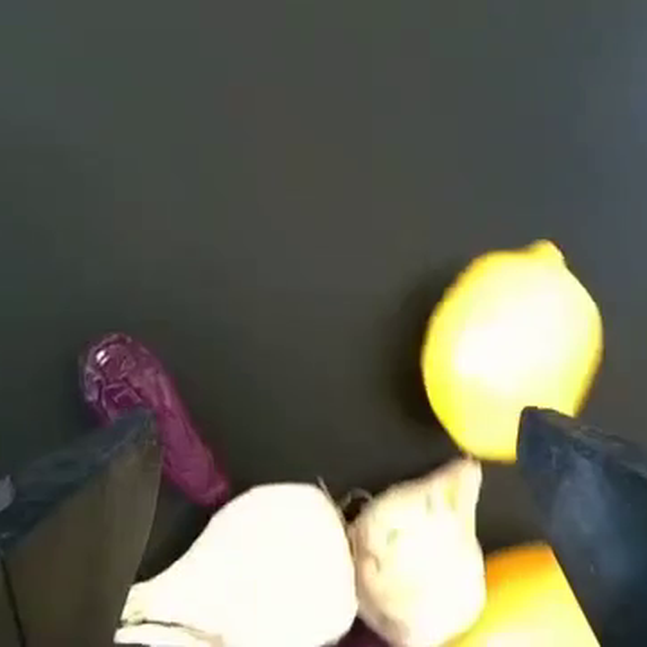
Which way should I push the purple eggplant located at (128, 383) to get it closer to the lemon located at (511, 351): left or right, from the camera's view?
right
Hooking the lemon and towing it rightward across the picture would take it which way, toward the centre or away from the centre?
away from the centre
Going to the purple eggplant and then back again, does the gripper move leftward first, in the camera's view?
yes
